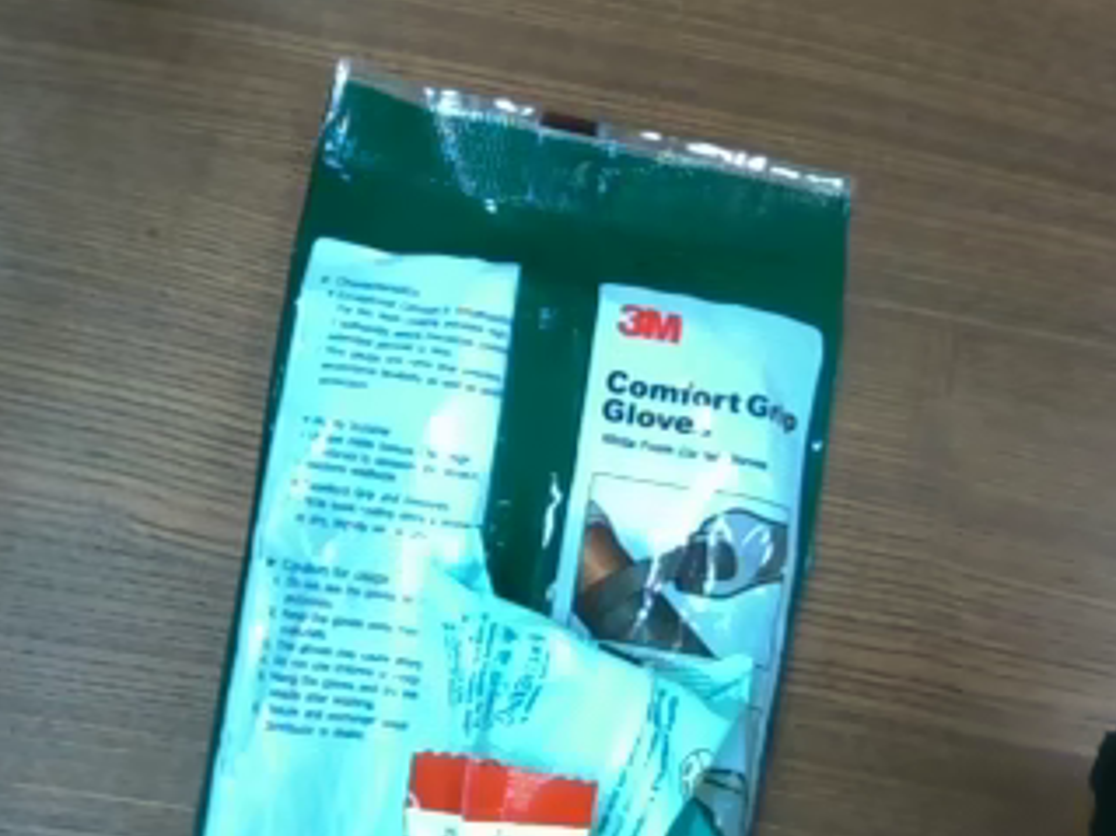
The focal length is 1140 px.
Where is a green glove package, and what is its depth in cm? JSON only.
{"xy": [551, 411], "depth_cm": 26.9}
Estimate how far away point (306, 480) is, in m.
0.26
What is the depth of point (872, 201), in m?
0.31
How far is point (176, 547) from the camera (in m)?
0.27
